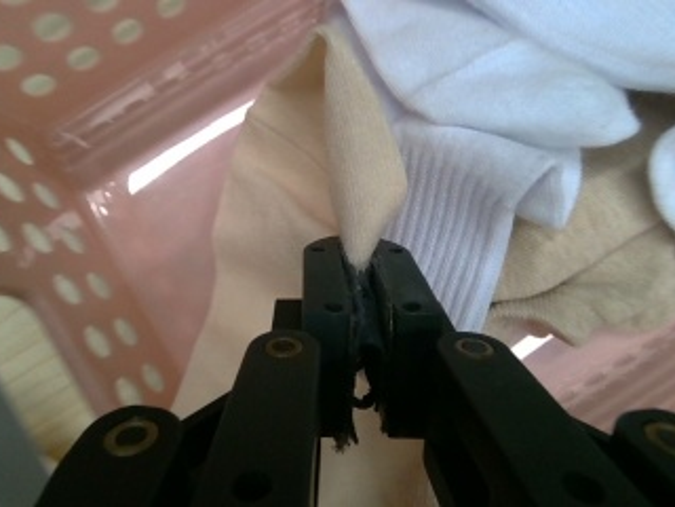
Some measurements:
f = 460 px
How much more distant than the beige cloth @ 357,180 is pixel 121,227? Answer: 4.7 cm
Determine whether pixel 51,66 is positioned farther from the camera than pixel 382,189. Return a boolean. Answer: true
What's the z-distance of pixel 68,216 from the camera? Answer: 13.2 cm
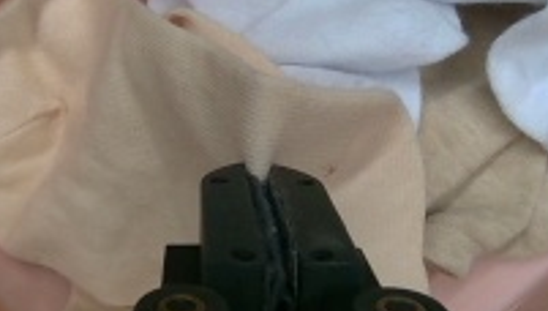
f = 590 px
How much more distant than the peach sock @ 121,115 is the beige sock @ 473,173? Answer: 2.6 cm
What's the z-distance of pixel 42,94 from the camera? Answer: 16.0 cm
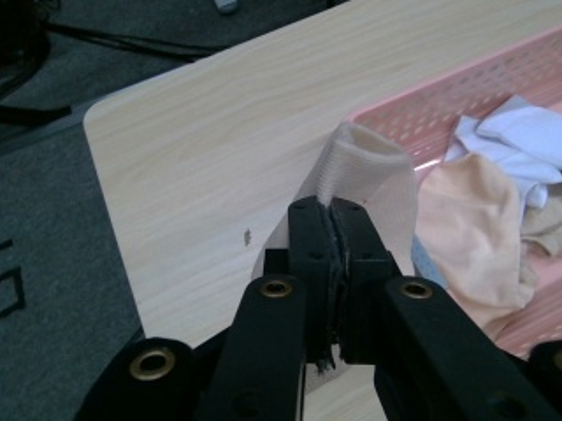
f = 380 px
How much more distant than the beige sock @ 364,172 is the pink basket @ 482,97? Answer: 22.0 cm
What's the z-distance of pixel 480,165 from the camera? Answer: 30.9 cm
